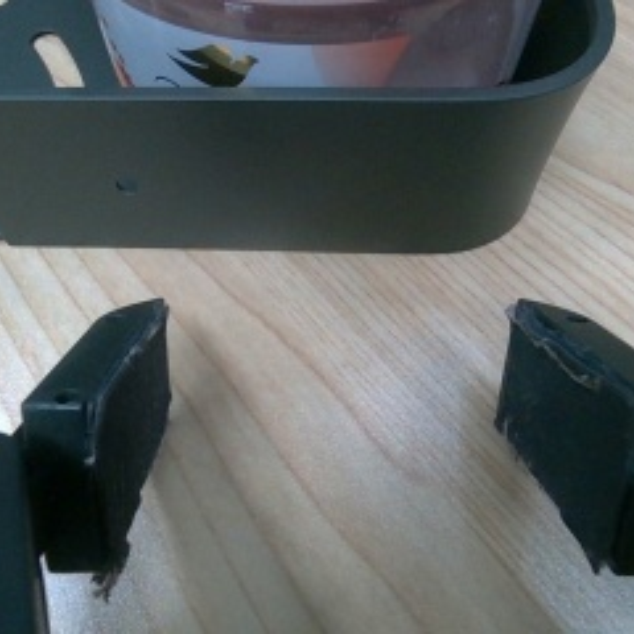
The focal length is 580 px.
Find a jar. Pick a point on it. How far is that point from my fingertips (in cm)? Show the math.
Where the fingertips would meet: at (324, 349), depth: about 11.2 cm
Jar: at (183, 43), depth: about 9.3 cm
Ahead = object depth - fingertip depth = 9.3 - 11.2 = -1.9 cm
Right of the fingertips: about -2.4 cm
Down from the fingertips: about -5.1 cm
Total distance = sqrt(ahead^2 + right^2 + down^2) = sqrt((-1.9)^2 + (-2.4)^2 + (-5.1)^2) = 5.9 cm
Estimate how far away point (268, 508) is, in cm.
10.0
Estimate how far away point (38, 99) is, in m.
0.093
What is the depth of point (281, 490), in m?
0.101
